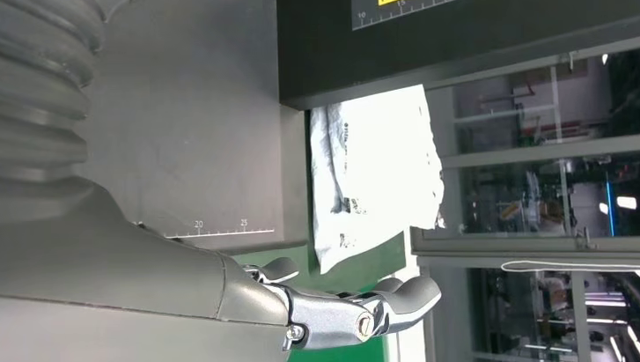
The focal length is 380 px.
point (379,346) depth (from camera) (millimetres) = 690
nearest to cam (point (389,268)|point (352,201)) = point (352,201)
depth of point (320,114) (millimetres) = 455
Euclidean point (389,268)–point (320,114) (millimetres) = 312
